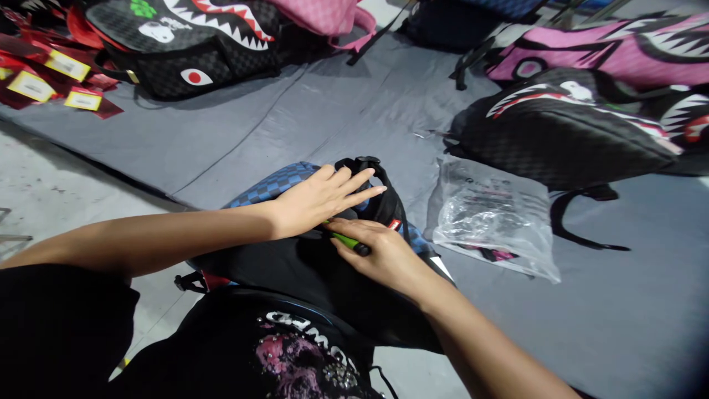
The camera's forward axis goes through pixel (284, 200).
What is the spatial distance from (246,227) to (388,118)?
0.654 metres

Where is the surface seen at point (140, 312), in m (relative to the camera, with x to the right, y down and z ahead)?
(-0.858, 0.888, 1.044)

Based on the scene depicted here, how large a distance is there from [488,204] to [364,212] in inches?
13.26

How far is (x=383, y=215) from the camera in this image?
10.75 inches

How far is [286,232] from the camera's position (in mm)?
192

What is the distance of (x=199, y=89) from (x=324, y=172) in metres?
0.568

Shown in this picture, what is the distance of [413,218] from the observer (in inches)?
16.56

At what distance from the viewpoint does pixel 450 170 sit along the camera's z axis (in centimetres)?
46.2

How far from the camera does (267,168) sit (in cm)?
45.5

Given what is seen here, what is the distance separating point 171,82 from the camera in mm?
467

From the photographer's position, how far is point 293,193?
207 mm

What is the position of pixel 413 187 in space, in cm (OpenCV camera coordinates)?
(33.8, -4.5, 45.8)

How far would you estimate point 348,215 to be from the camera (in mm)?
308

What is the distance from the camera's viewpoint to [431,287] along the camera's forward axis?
174 millimetres

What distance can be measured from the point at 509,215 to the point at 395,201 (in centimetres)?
33.1

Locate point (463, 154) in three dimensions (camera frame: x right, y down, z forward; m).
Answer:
(0.503, -0.172, 0.489)

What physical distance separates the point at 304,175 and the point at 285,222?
9.2 cm

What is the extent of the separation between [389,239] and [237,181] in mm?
360
